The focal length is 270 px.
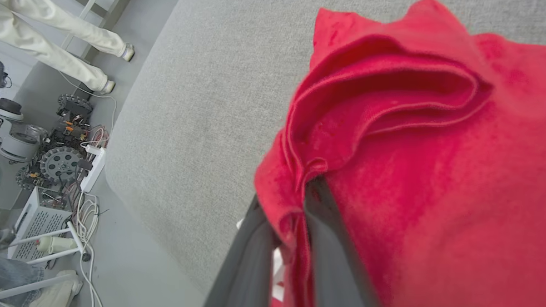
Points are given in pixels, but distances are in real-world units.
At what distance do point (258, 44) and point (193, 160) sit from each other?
13.1cm

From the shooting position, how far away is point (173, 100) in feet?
1.12

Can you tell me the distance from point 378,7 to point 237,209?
181 mm

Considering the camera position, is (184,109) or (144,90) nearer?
(184,109)

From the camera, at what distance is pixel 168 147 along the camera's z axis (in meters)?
0.32

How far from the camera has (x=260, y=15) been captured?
0.897 ft

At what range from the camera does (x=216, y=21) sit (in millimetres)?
335

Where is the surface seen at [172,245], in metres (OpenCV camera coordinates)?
(-0.099, 0.090, 0.275)

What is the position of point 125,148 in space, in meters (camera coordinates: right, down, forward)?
(-0.212, -0.007, 0.398)

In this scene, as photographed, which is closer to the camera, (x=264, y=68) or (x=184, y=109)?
(x=264, y=68)

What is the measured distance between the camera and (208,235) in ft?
0.78

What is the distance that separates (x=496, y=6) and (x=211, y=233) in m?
0.25

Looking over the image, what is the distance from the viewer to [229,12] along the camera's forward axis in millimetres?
319

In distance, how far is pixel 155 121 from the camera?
35.7 centimetres

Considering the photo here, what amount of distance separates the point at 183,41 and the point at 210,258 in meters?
0.29

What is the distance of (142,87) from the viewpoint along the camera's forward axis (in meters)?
0.43

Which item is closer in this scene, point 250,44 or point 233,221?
point 233,221

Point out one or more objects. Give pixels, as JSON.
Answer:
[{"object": "garment", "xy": [456, 193]}]
